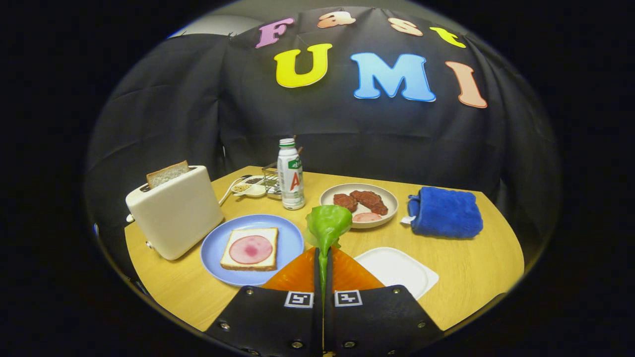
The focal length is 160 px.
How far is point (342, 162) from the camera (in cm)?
70.6
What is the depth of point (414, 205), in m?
0.374
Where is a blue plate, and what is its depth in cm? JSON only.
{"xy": [214, 248], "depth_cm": 24.7}
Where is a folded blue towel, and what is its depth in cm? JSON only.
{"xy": [445, 211], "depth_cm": 26.7}
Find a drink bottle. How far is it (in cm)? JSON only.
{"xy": [290, 173], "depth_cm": 39.0}
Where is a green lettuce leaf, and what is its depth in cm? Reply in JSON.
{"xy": [327, 223], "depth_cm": 14.7}
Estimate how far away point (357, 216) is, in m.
0.373
